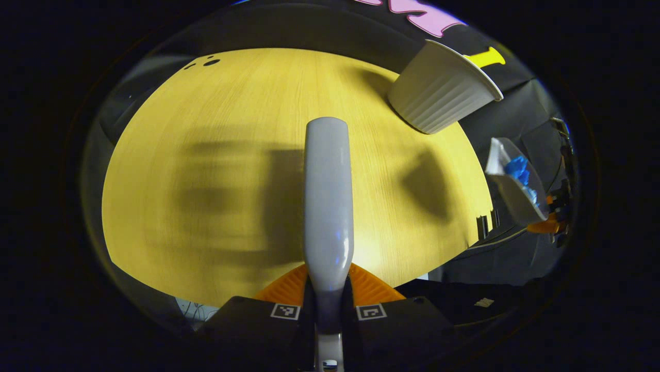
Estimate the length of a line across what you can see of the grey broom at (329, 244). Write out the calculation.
Real size ≈ 3.4 cm
Edges: (303, 244), (353, 244)
Apparent size = 353 − 303 = 50 px
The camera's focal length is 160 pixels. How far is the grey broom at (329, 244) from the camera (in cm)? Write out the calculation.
Depth = focal length × real size / apparent size = 160 × 3.4 / 50 = 10.9 cm
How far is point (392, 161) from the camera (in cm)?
25.4
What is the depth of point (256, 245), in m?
0.158
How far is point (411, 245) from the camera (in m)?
0.213
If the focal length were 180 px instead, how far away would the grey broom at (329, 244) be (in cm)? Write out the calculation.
Depth = focal length × real size / apparent size = 180 × 3.4 / 50 = 12.2 cm
